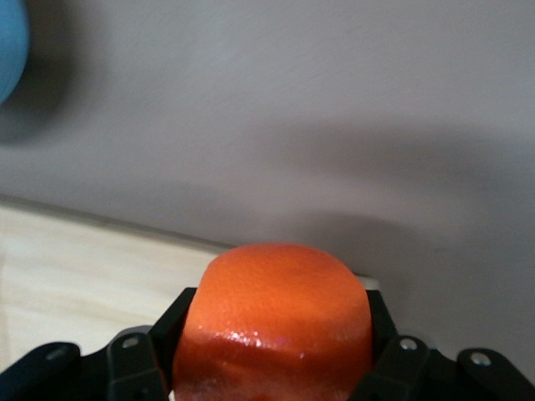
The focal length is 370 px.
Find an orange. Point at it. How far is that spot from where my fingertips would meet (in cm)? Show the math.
Where the fingertips would meet: at (281, 316), depth: about 16.4 cm
Orange: at (277, 330), depth: about 11.7 cm
Forward = object depth - fingertip depth = 11.7 - 16.4 = -4.7 cm
Right of the fingertips: about 0.2 cm
Down from the fingertips: about -1.3 cm
Straight-line distance = sqrt(forward^2 + right^2 + down^2) = sqrt((-4.7)^2 + 0.2^2 + (-1.3)^2) = 4.9 cm
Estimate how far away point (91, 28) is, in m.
0.227
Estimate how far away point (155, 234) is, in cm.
24.6
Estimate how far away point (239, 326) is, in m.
0.118
